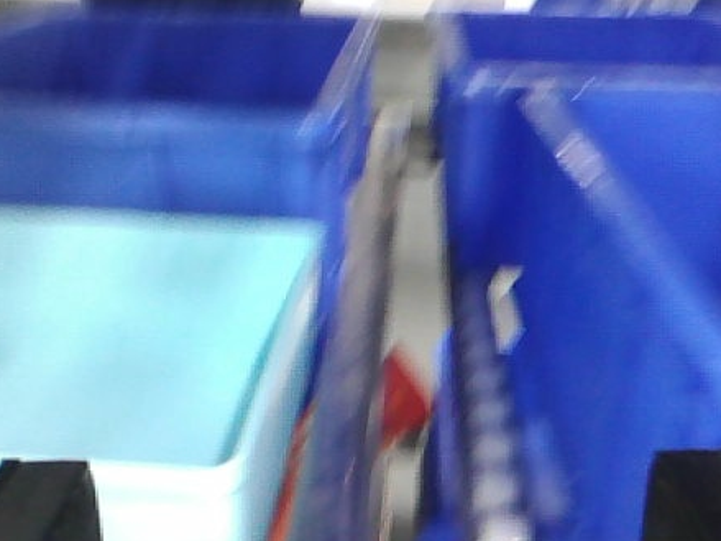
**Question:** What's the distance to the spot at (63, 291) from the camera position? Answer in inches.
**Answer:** 19.7 inches.

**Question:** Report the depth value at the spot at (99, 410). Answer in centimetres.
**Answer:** 47.4 centimetres.

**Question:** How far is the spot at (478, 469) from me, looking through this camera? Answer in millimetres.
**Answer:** 466 millimetres.

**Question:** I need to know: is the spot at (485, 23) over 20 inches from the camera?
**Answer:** Yes.

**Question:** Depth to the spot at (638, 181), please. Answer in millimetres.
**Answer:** 629 millimetres.

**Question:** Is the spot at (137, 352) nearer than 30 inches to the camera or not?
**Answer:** Yes.

